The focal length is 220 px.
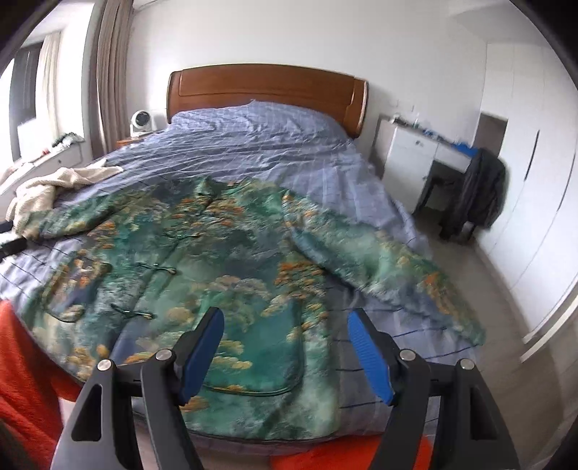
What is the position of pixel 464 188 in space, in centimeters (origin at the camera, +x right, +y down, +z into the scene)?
(142.3, -49.2, 128.2)

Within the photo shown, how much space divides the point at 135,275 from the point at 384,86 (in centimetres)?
223.6

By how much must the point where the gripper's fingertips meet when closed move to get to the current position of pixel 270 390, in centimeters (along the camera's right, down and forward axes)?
(-1.6, 10.9, 6.8)

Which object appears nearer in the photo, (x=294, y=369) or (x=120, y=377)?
(x=120, y=377)

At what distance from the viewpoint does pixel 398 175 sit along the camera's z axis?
155.7 cm

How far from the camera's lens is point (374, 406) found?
0.676ft

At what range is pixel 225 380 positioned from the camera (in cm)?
20.5

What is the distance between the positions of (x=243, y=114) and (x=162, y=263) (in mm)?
1491

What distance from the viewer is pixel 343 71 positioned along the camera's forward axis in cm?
143.3

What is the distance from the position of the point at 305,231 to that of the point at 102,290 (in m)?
0.397

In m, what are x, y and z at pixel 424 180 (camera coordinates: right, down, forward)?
(1.182, -0.586, 1.545)

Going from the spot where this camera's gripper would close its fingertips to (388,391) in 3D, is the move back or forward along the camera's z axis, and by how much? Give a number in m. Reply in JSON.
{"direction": "back", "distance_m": 0.068}

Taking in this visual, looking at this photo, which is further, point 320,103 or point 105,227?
point 320,103

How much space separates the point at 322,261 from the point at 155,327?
0.285 m

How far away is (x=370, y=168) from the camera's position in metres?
1.032

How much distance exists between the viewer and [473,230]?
155.8cm

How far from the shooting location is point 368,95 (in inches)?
57.39

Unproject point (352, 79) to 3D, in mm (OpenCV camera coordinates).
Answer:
(574, -1440, 1404)

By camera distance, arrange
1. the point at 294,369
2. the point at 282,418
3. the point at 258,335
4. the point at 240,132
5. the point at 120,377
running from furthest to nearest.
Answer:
the point at 240,132 > the point at 258,335 > the point at 294,369 > the point at 282,418 > the point at 120,377

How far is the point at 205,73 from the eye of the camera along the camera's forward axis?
143.1cm

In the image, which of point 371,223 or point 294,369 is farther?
point 371,223

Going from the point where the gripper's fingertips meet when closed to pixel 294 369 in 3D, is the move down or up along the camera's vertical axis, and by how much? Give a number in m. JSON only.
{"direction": "down", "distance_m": 0.093}

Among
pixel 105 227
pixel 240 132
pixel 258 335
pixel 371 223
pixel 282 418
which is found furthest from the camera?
pixel 240 132

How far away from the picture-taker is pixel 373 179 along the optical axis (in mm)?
890

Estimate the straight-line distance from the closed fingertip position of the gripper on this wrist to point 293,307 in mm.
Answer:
170

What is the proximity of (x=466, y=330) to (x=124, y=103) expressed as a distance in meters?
3.081

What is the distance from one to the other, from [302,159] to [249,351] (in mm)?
889
